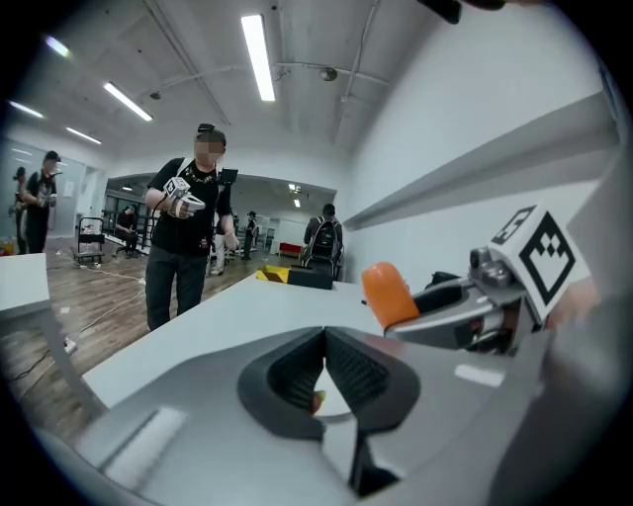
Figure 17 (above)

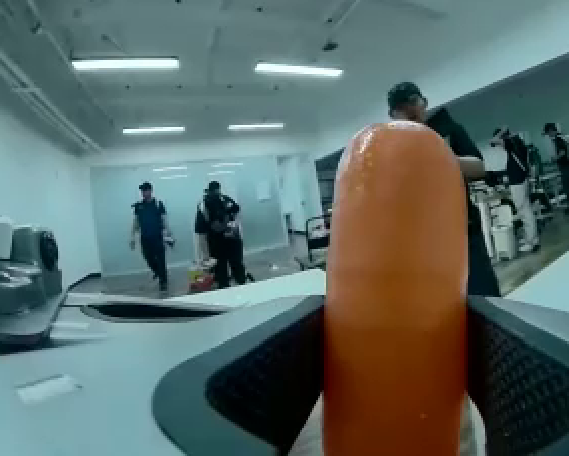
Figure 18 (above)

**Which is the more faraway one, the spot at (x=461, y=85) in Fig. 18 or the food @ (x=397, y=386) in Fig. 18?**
spot at (x=461, y=85) in Fig. 18

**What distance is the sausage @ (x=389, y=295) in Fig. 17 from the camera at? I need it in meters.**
0.14

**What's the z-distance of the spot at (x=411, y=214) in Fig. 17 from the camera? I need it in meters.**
1.03

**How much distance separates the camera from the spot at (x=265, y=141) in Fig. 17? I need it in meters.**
2.48

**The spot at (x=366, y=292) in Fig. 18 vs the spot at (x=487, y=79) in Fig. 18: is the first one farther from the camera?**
No

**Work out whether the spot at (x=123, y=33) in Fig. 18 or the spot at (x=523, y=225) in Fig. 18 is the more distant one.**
spot at (x=123, y=33) in Fig. 18

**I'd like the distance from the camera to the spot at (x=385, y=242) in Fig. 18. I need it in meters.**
0.08

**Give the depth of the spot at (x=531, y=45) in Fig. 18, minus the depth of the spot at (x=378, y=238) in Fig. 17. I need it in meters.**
0.41

